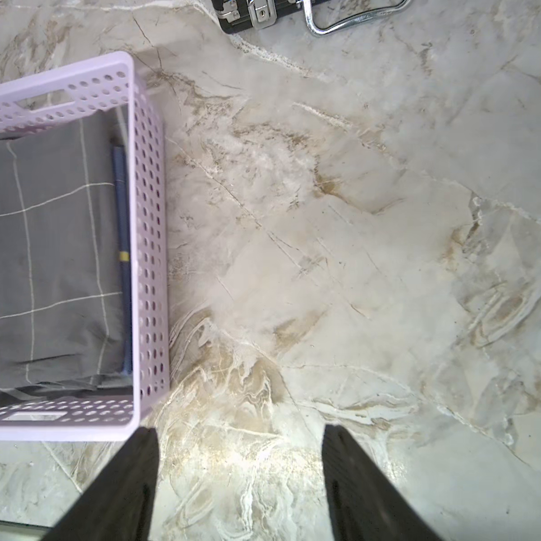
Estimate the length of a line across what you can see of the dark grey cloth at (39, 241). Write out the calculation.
True size ≈ 24.0 cm
Opposite edges: (39, 133), (39, 385)
Size in the image = 385 − 133 = 252 px
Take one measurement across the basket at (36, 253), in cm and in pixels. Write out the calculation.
True size ≈ 33.3 cm
Opposite edges: (36, 74), (36, 440)
Size in the image = 440 − 74 = 366 px
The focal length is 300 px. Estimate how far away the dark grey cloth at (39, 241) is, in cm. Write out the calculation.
Depth = focal length × true size ÷ size in the image = 300 × 24.0 ÷ 252 = 28.6 cm
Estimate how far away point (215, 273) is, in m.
0.334
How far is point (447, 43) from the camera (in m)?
0.296
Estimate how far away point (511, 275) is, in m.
0.261
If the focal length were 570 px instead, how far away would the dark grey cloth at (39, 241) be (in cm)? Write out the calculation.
Depth = focal length × true size ÷ size in the image = 570 × 24.0 ÷ 252 = 54.3 cm
